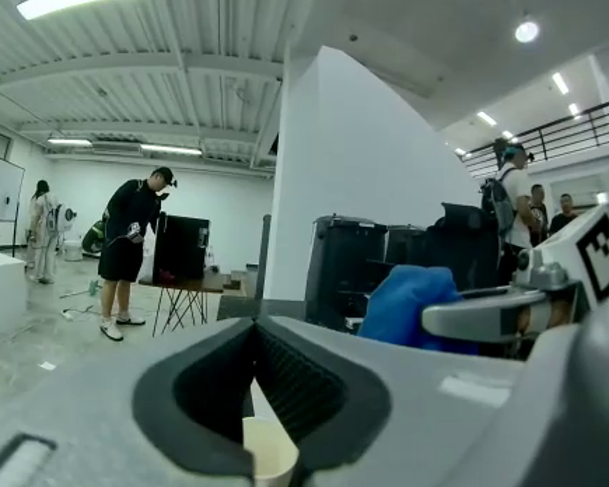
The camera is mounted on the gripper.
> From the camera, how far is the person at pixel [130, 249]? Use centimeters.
156.8 cm.
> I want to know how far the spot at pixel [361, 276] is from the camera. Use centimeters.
169.6 cm.
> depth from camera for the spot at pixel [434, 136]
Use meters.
3.114 m.
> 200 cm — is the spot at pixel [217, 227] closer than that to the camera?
No.
